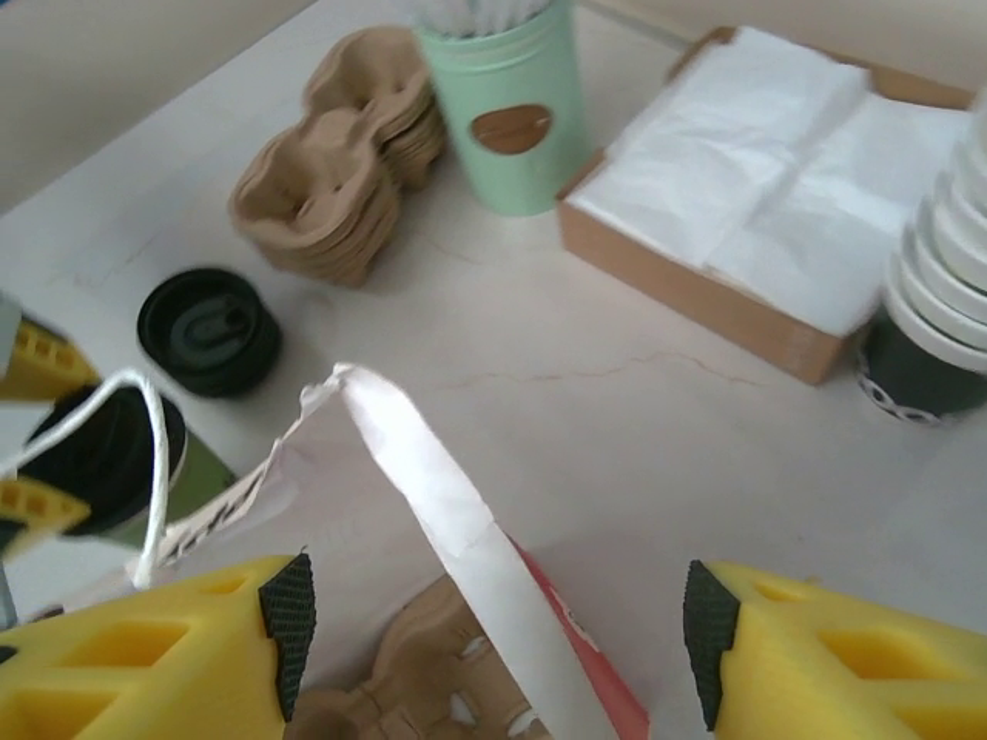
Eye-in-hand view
Prompt: Suppose the mint-green cup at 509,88 got nudged directly away from the black lid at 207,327. Would it move to the left or right in the image? Format: JSON
Response: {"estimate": "right"}

Prompt: Someone meant to say 'the right one' of the black lid and the mint-green cup, as the camera sees them, but said 'the left one' by mistake. Which did they intend, the mint-green cup or the black lid? Format: JSON
Response: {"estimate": "the mint-green cup"}

Prompt: To spot the cardboard box at 804,350 near the beginning of an edge-to-edge sweep of the photo, should the sweep begin at the right or left edge? Format: JSON
Response: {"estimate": "right"}

Prompt: Which vertical rule-of-thirds line is the bag at 272,520 farther from: left or right? Format: JSON
Response: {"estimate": "right"}

